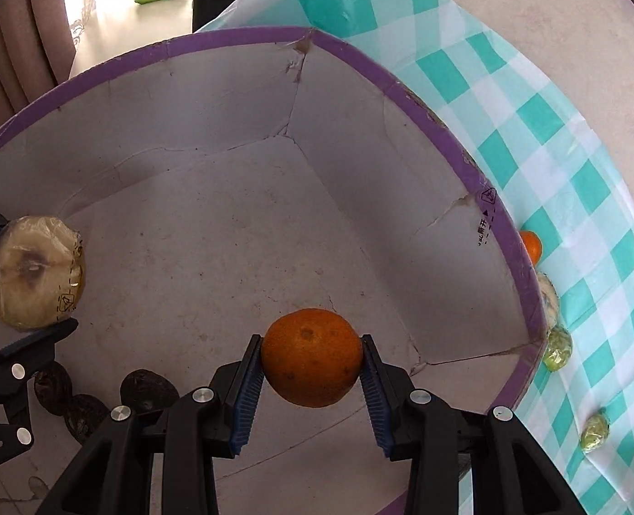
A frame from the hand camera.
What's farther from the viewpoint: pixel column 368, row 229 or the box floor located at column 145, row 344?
Pixel column 368, row 229 sits farther back.
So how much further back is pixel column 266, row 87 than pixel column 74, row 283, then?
3.6 inches, approximately.
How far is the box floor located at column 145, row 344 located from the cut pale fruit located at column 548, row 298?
I'd say 15.2 inches.
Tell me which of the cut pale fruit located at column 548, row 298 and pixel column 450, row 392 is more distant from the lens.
the cut pale fruit located at column 548, row 298
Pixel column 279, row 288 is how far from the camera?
The depth is 7.7 inches.
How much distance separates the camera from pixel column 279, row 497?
It's 5.4 inches away.
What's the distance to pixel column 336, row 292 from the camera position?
It's roughly 8.1 inches from the lens.
